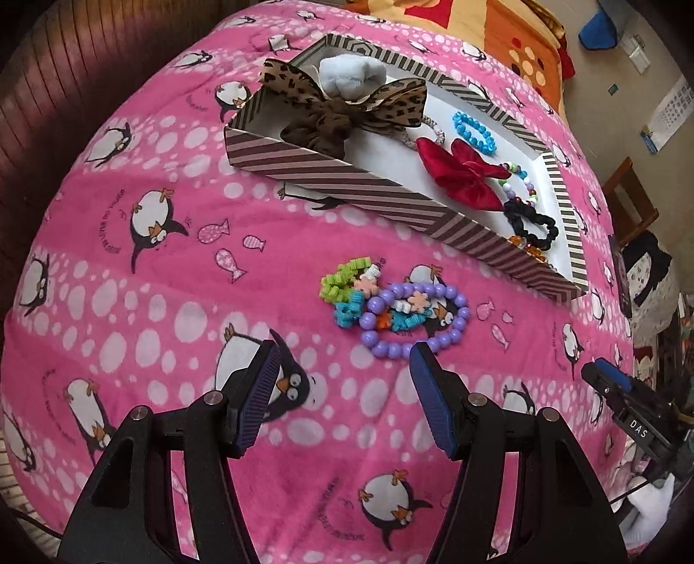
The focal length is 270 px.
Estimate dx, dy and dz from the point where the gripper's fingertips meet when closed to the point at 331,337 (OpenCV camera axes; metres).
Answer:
(-0.007, -0.005, 0.017)

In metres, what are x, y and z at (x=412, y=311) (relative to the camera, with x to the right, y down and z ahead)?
(0.041, 0.016, 0.156)

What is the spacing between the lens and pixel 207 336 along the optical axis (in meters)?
0.129

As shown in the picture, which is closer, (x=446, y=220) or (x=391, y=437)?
(x=391, y=437)

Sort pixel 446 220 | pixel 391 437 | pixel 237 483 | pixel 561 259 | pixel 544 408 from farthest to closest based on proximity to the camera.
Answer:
1. pixel 561 259
2. pixel 446 220
3. pixel 391 437
4. pixel 237 483
5. pixel 544 408

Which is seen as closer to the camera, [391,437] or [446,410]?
[446,410]

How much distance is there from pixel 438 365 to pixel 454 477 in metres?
0.113

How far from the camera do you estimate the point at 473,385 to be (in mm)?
160

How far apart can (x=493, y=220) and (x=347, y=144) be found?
0.146 m

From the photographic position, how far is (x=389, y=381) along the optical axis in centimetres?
14.7

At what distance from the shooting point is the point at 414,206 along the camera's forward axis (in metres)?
0.159

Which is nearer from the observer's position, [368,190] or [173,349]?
[173,349]

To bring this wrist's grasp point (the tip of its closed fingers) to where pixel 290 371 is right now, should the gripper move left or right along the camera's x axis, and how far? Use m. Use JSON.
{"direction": "left", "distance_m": 0.028}

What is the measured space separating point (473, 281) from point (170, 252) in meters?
0.209

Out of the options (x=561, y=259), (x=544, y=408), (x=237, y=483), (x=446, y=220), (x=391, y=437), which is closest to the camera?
(x=544, y=408)

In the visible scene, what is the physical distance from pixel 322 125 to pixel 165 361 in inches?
6.67

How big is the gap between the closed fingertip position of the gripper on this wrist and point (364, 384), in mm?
28

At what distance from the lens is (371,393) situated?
143 mm

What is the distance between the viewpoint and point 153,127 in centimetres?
15.4

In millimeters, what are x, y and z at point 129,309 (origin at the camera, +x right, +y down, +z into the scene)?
(-125, 15, 119)

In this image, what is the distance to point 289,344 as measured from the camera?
5.52 inches

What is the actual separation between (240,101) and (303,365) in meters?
0.223

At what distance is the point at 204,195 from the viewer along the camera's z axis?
0.505ft

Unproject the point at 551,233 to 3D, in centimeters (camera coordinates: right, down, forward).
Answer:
(21.8, -5.3, 21.6)

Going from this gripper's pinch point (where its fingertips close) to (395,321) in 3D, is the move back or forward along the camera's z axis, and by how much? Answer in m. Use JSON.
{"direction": "forward", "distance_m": 0.025}

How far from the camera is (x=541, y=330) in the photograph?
194 mm

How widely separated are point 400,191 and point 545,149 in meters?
0.309
